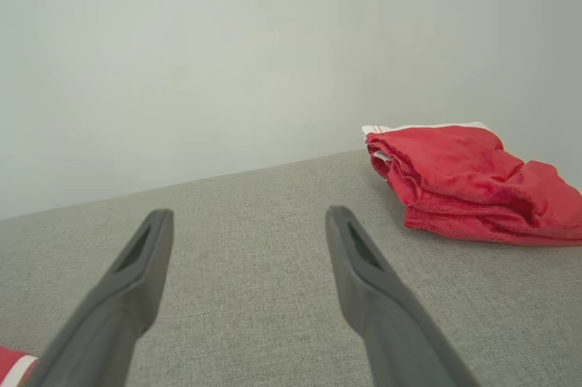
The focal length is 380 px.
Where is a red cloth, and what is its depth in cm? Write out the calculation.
Position in the image: (476, 196)
Edges: (381, 175), (578, 193)
Apparent span = sqrt((578 - 381)^2 + (193 - 175)^2) = 198 px
Actual span: about 14.8 cm
Depth = focal length * actual span / apparent span = 380 * 14.8 / 198 = 28.4 cm
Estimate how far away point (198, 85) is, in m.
0.596
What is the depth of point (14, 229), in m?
0.432
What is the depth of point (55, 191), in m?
0.642
